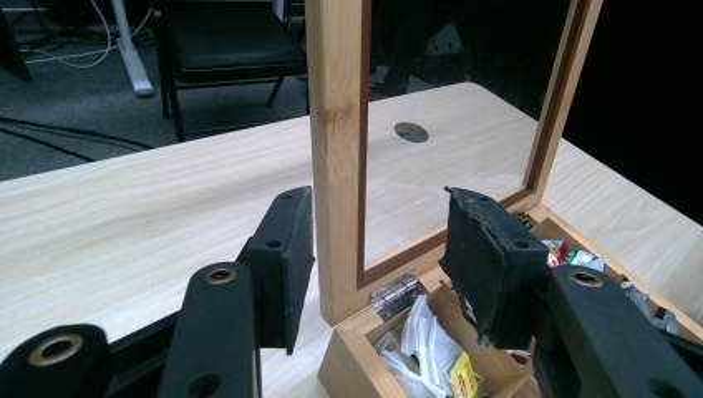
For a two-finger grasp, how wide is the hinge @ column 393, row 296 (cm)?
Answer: 1.7 cm
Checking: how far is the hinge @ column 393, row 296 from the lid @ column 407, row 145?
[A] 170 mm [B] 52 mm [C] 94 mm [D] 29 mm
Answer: [C]
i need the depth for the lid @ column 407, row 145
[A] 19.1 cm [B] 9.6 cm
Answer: [A]
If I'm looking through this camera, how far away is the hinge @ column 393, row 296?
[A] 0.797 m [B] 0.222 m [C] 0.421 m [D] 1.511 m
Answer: [B]
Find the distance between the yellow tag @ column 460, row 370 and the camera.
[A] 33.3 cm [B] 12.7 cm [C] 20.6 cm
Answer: [C]
